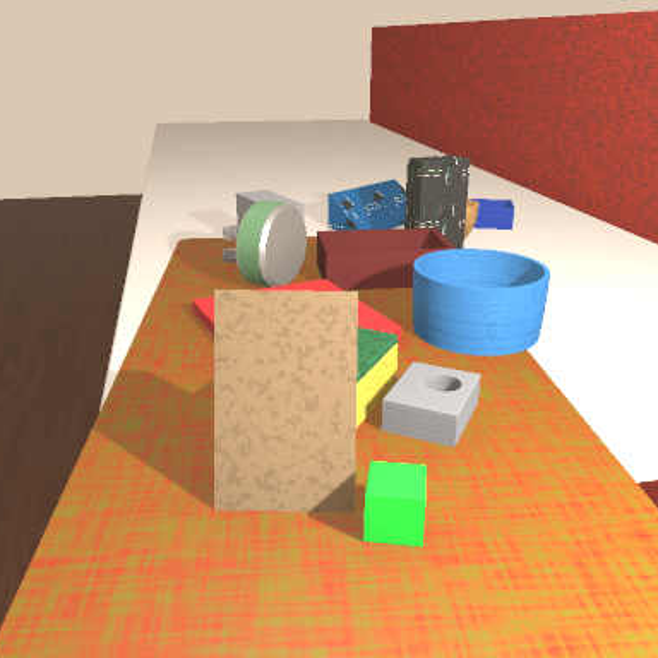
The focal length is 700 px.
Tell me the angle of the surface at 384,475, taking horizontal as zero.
0 deg
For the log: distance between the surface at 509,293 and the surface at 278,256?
24.4 centimeters
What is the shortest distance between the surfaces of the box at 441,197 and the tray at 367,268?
0.7 centimeters
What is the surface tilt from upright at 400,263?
0 deg
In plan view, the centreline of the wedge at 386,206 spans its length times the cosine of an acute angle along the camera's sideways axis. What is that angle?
48 deg
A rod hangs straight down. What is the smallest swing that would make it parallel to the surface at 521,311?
2 deg
